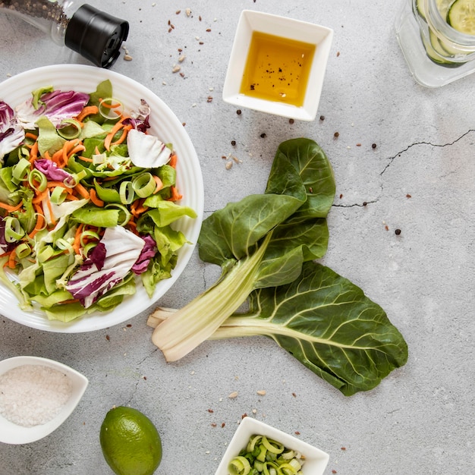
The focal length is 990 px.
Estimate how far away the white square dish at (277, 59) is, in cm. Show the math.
Edges: (288, 17), (266, 113)
Actual size ≈ 8.2 cm
Size in the image = √((288 − 266)² + (113 − 17)²) = 98 px
Depth = focal length × actual size / size in the image = 990 × 8.2 / 98 = 82.8 cm
